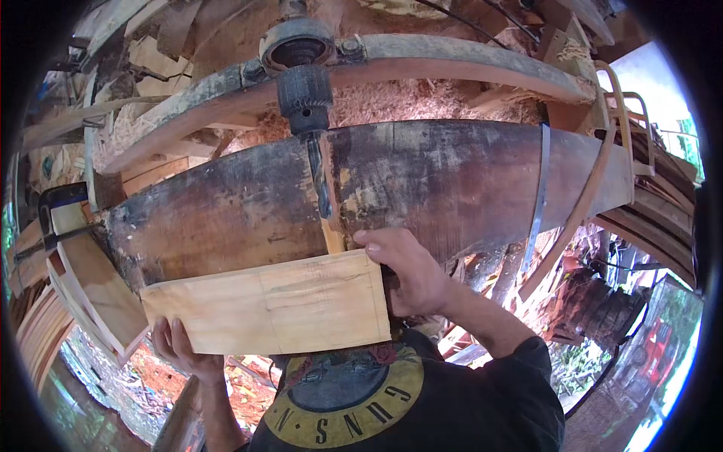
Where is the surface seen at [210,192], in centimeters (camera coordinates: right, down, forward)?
(-21.1, -6.7, 28.3)

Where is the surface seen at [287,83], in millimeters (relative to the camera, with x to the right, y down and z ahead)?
(-75, -167, 201)

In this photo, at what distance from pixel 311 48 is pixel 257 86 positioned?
10.7 cm

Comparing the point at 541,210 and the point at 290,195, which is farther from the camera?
the point at 541,210

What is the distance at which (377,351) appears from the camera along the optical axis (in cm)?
30.3

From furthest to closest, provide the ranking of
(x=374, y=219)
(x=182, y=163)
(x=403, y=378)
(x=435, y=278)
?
(x=182, y=163)
(x=374, y=219)
(x=435, y=278)
(x=403, y=378)

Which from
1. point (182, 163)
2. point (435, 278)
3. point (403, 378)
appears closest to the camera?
point (403, 378)

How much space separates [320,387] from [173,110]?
1.468ft

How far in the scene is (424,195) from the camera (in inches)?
12.59

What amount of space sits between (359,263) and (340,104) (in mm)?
658

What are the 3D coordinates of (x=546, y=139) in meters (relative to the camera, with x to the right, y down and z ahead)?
(0.380, -0.198, 0.314)

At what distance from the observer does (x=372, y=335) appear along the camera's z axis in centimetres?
26.4

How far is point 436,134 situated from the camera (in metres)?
0.30

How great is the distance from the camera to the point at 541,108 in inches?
29.20

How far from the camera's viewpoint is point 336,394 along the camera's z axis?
0.23 metres

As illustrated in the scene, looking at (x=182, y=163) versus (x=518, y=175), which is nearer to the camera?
(x=518, y=175)

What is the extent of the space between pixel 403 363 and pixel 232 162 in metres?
0.35

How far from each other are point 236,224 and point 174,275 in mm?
166

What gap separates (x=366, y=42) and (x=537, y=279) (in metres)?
0.55

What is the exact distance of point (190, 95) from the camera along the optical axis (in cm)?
23.0

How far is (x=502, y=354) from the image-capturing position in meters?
0.30

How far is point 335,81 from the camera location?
0.977ft

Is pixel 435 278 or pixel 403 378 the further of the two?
pixel 435 278
